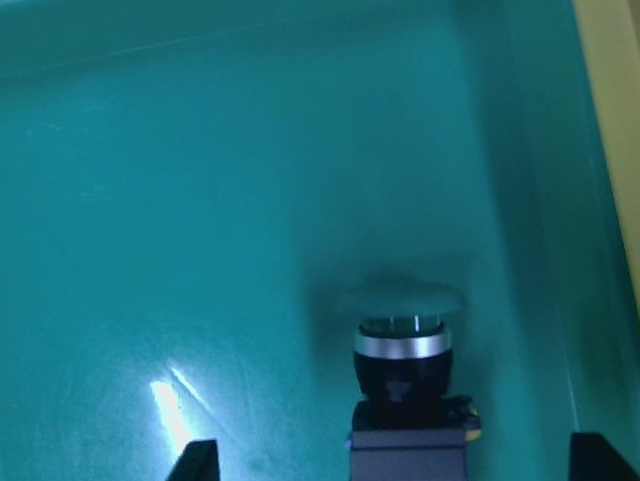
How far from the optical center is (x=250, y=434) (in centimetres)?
19.5

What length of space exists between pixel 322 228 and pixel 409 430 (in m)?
0.071

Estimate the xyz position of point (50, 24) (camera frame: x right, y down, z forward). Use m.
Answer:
(-0.087, -0.070, 0.189)

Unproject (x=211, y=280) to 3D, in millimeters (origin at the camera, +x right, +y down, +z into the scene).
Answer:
(-37, 14, 198)

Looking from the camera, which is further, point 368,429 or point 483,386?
point 483,386

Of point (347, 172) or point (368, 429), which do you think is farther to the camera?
point (347, 172)

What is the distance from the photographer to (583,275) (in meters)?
0.171

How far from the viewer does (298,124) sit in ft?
0.640

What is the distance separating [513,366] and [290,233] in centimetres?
8.5

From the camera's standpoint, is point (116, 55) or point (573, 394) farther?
point (116, 55)

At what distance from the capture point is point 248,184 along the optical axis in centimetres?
19.7

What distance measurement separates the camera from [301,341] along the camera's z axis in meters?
0.193

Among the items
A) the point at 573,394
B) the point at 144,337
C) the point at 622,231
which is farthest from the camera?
the point at 144,337

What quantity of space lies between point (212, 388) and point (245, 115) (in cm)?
9.3

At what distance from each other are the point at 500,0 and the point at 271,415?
157 mm

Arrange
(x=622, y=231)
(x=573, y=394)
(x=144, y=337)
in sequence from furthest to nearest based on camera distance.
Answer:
(x=144, y=337), (x=573, y=394), (x=622, y=231)

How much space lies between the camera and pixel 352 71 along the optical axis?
0.632ft

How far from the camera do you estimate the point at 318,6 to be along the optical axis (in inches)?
7.64

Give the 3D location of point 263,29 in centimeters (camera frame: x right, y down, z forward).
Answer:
(-1.9, -7.2, 19.7)

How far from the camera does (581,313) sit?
0.173 metres

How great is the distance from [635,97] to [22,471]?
230 millimetres

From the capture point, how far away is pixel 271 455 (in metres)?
0.194

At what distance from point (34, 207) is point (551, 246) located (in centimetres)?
17.7
